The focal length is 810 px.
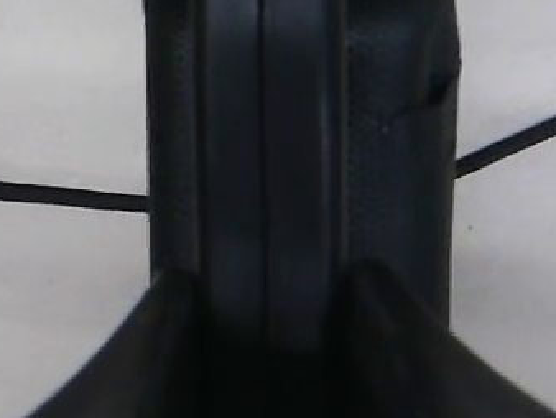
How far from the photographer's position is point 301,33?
10.9 cm

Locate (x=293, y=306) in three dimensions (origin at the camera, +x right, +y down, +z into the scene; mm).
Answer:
(2, 13, 112)

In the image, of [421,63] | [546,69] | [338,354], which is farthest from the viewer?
[546,69]

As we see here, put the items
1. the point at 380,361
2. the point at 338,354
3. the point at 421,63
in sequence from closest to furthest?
the point at 380,361 < the point at 338,354 < the point at 421,63

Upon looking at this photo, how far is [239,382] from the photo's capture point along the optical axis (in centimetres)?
11.3

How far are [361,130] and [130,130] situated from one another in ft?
0.662

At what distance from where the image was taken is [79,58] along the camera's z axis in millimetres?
322

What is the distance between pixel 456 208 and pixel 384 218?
181 millimetres

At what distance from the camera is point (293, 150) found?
0.110 m

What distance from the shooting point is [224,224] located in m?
0.111

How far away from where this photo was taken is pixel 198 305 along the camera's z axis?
0.358ft

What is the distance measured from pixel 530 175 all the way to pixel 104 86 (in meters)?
0.169

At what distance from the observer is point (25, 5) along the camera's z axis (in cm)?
32.1

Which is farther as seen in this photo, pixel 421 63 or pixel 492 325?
pixel 492 325

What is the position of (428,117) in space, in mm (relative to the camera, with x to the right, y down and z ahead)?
(26, -16, 143)

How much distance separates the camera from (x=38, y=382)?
1.131ft

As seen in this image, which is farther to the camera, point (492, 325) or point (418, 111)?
point (492, 325)

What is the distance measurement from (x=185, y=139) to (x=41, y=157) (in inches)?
8.49

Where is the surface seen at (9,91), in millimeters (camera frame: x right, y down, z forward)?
(-111, -48, 327)

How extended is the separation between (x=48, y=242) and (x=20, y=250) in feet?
0.042

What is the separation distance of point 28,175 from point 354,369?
253mm

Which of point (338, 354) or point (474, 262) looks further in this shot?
point (474, 262)

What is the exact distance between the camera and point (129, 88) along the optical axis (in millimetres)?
322
